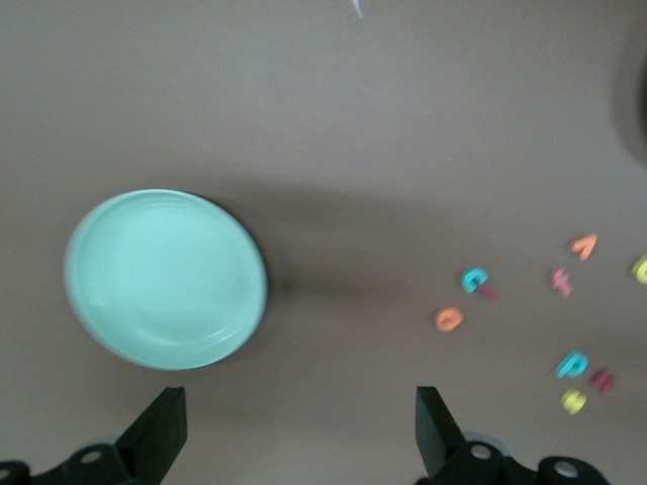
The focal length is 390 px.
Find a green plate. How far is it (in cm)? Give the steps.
Position in the image: (167, 278)
Edge pixels: (65, 279), (266, 279)
Size in pixels = 266 - 65 = 201 px
True size ~ 20.1 cm
Distance = focal length * true size / size in pixels = 390 * 20.1 / 201 = 39.0 cm
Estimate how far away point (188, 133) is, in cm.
38.3
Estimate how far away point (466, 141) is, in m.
0.394
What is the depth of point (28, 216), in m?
0.400
